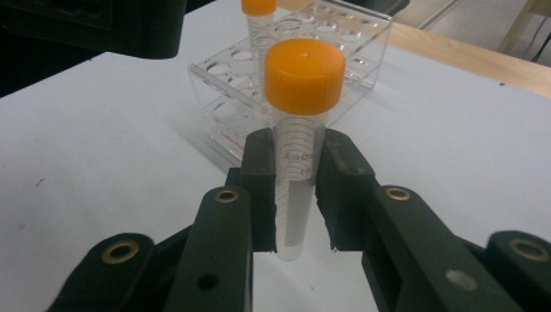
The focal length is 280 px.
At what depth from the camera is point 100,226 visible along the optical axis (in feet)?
0.670

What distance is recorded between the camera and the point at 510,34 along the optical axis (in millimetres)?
1233

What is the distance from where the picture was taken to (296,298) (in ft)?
0.556

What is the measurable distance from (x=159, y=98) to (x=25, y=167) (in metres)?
0.129

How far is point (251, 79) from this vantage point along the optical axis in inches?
7.70

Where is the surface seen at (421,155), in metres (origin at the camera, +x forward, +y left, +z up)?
(0.234, -0.122, 0.000)

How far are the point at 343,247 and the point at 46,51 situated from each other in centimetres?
49.6

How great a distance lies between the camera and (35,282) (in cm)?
18.1

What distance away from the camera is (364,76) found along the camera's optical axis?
0.860 feet

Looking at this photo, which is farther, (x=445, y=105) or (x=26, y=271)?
(x=445, y=105)

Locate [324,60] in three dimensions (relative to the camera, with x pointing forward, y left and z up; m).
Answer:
(0.065, -0.011, 0.022)

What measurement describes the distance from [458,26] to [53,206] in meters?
2.189

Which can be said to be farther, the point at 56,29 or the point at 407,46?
the point at 407,46

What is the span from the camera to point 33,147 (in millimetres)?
257

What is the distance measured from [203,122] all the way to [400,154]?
180 mm

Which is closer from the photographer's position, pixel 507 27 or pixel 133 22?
pixel 133 22

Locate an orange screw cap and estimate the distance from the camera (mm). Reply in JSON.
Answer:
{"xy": [303, 74], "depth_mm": 62}

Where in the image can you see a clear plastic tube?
[295, 176]

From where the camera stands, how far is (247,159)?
83 mm
